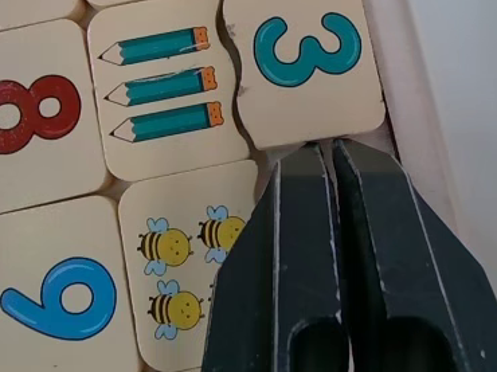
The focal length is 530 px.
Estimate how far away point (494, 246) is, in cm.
10.1
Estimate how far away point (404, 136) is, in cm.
10.3
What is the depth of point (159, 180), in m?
0.10
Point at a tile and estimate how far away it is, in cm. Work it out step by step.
Position in the image: (22, 96)
Edge pixels: (8, 30), (38, 202)
Span in the image = √((38 − 8)² + (202 − 30)²) = 175 px
True span ≈ 3.5 cm
Depth = focal length × true span ÷ span in the image = 530 × 3.5 ÷ 175 = 10.6 cm
